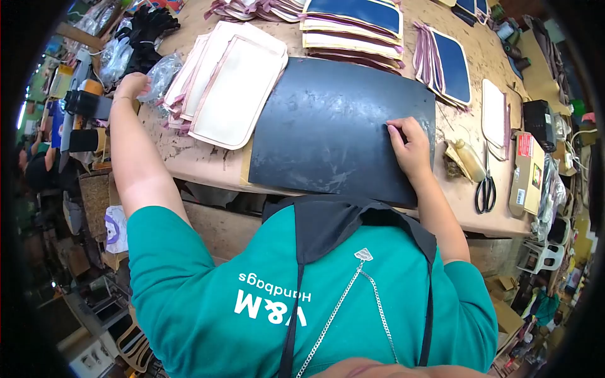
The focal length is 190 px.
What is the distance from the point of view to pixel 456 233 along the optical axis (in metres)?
0.283

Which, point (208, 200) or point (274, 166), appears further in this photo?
point (208, 200)

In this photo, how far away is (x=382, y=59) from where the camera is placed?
1.199 feet

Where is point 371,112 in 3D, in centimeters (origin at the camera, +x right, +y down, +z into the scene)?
(13.5, -15.5, 37.3)

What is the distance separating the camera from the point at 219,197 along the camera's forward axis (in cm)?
115.3

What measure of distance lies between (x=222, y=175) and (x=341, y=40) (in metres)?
0.414

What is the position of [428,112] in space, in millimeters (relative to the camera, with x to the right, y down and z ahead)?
(282, -174, 366)

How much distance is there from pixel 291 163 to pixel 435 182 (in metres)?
0.297

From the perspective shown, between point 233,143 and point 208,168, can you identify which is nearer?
point 233,143

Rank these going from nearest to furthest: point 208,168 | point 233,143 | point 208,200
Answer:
point 233,143
point 208,168
point 208,200

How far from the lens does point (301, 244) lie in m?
0.227

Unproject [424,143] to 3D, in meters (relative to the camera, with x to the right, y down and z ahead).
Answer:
(0.217, -0.080, 0.309)

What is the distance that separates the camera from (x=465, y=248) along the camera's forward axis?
0.897 ft

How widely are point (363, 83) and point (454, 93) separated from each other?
257mm

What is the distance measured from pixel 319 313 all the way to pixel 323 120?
13.41 inches

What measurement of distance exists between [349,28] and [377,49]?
77 mm

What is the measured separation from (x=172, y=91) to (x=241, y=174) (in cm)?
27.8

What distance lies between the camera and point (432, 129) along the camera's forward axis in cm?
36.7

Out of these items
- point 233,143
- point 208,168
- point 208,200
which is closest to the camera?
point 233,143

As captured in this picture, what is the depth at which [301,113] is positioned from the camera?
38.0 centimetres

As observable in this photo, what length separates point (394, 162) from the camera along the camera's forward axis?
391mm

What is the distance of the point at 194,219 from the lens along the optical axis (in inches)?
24.74
